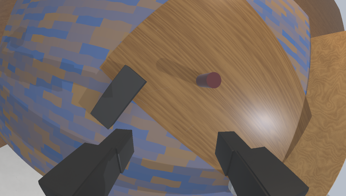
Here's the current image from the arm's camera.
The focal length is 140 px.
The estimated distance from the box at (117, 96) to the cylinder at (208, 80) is 14.0 cm.
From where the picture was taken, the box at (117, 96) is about 20.0 cm away.
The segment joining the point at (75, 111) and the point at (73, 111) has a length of 0.6 cm.
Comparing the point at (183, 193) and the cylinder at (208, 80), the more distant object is the point at (183, 193).
